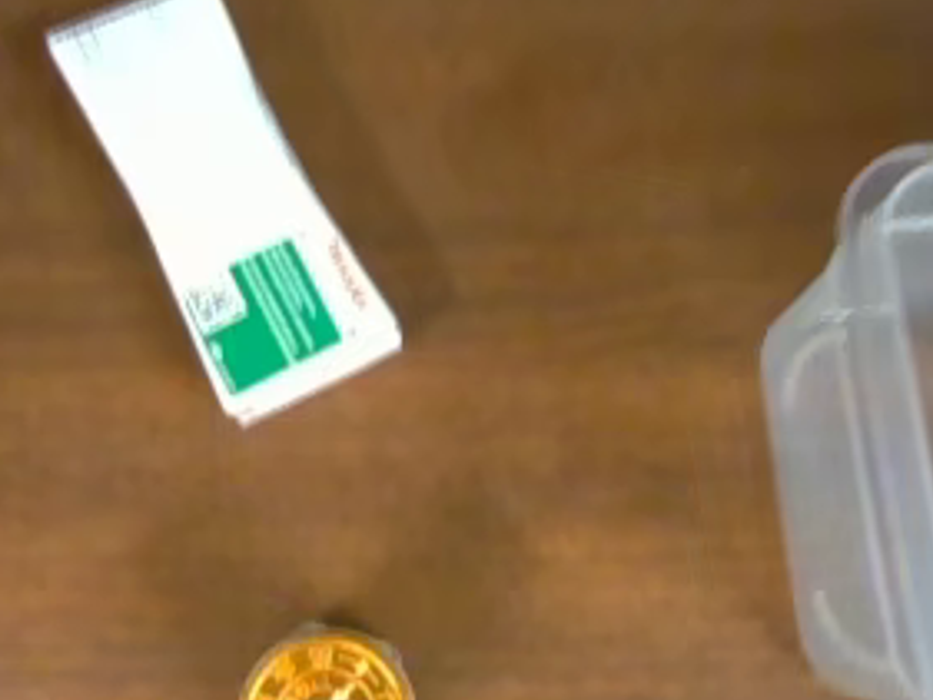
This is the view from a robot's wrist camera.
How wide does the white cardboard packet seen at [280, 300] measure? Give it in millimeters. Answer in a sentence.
The real-world width of the white cardboard packet seen at [280, 300] is close to 44 mm.
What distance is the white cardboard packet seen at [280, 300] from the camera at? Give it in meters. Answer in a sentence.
The distance between the lens and the white cardboard packet seen at [280, 300] is 0.289 m.
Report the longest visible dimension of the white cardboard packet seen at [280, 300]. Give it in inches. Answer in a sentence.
The object referred to as the white cardboard packet seen at [280, 300] is roughly 4.9 in long.
